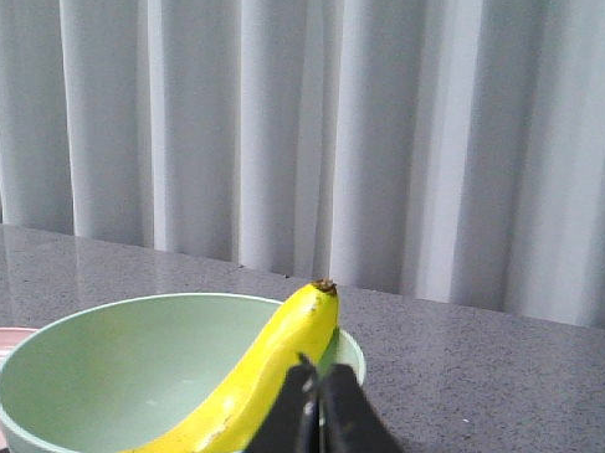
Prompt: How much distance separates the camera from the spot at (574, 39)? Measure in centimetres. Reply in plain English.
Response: The camera is 63.1 centimetres from the spot at (574, 39).

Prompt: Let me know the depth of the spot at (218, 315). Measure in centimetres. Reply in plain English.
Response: That's 43.2 centimetres.

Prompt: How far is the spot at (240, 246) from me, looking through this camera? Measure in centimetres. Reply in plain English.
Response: 84.4 centimetres, roughly.

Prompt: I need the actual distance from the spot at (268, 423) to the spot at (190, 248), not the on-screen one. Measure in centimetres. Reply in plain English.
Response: They're about 80.0 centimetres apart.

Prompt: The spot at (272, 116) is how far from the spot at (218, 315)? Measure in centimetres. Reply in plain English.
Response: Estimated: 39.9 centimetres.

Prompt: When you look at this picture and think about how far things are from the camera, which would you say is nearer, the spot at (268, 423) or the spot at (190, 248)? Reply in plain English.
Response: Going with the spot at (268, 423).

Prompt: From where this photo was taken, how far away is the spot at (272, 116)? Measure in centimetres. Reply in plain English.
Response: 77.4 centimetres.

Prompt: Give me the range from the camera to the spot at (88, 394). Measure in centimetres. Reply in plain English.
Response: The depth is 38.1 centimetres.

